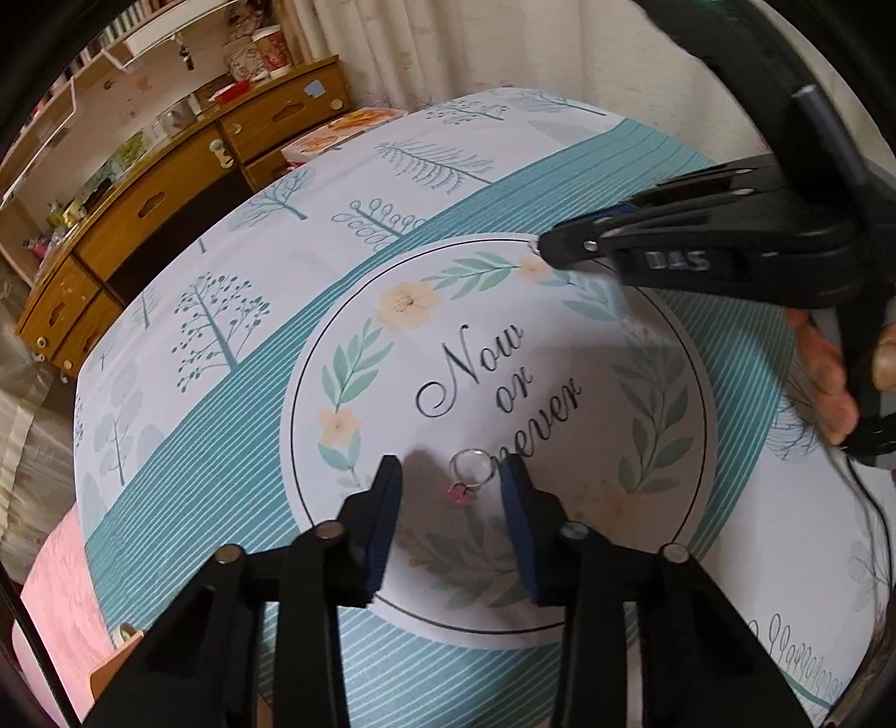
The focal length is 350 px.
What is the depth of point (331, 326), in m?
0.176
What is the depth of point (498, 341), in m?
0.157
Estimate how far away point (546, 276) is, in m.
0.172
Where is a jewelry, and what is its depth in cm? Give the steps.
Pixel: (462, 494)
Edge pixels: (447, 497), (485, 451)
Size in pixels = sqrt((485 - 447)^2 + (497 - 451)^2) = 60 px
Real size ≈ 2.4 cm
Distance from the camera = focal length * real size / size in pixels = 350 * 2.4 / 60 = 14.0 cm
